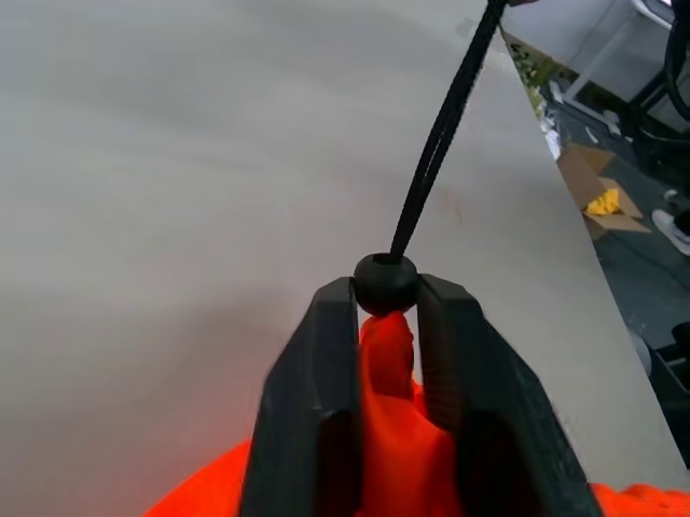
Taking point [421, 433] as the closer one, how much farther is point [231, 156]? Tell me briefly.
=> Point [231, 156] sits 10.2 centimeters further back.
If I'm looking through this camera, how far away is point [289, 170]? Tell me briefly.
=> Point [289, 170] sits about 17.7 centimeters away.
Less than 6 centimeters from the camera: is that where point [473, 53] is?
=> no
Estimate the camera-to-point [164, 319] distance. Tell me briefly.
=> Around 12.4 centimeters.
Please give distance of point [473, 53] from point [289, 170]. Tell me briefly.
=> roughly 10.8 centimeters
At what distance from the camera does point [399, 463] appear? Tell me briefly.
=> Its depth is about 6.4 centimeters.
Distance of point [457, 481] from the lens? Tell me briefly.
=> I'd estimate 6.4 centimeters.
